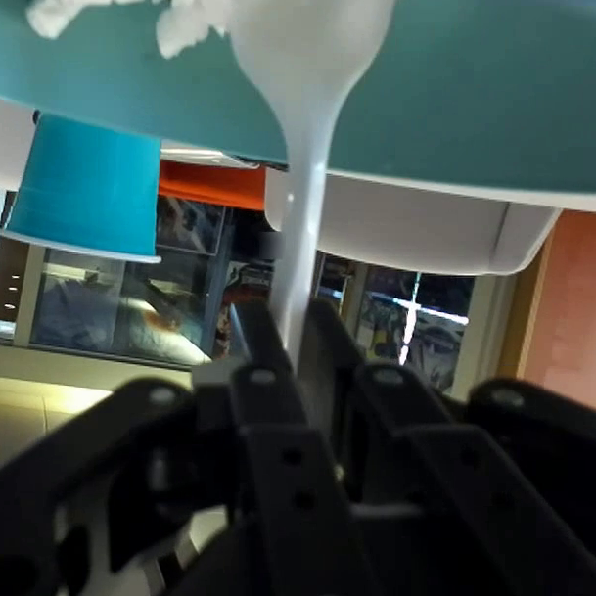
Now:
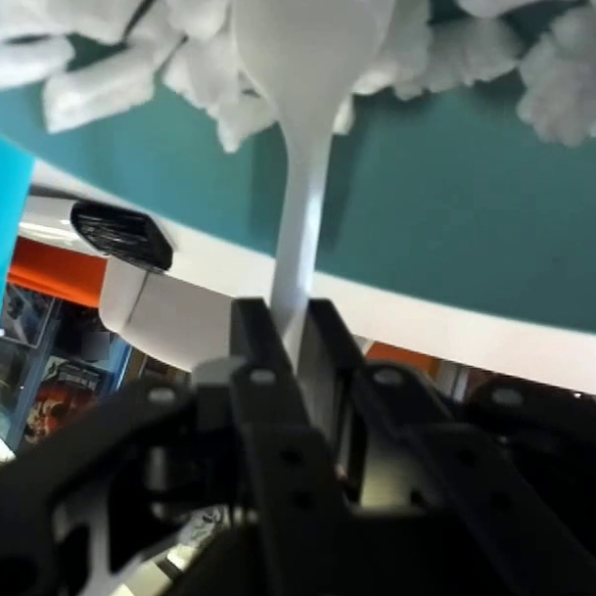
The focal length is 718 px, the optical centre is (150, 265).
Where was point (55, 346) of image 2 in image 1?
[233, 252]
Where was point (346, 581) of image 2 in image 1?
on the gripper
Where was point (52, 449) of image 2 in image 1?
on the gripper
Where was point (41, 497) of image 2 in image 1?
on the gripper
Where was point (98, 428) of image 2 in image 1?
on the gripper
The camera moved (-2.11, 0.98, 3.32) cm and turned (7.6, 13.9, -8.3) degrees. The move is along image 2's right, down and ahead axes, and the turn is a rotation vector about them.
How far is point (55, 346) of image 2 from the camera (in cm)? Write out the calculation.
Same point in image 1: (233, 252)
Lens distortion: small
Corrected for the turn = (233, 252) rotated by (-7.6, -13.9, 8.3) degrees = (52, 347)
Shift in x = 52 - 55 = -3 px, too small to triangulate
Depth by eye ≈ 639.2 cm
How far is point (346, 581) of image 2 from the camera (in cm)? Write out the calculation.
Same point in image 1: it moves with the camera, so can't triangulate
Depth by eye ≈ 7.3 cm
